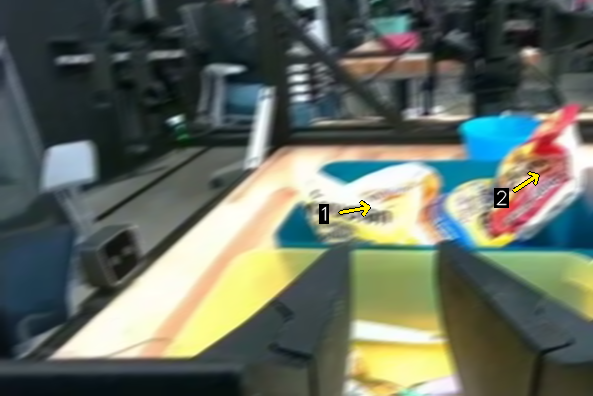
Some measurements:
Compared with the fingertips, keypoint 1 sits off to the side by 0.2 inches left.
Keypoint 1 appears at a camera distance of 13.8 inches.
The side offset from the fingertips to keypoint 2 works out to 5.5 inches right.
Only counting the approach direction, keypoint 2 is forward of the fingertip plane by 10.6 inches.
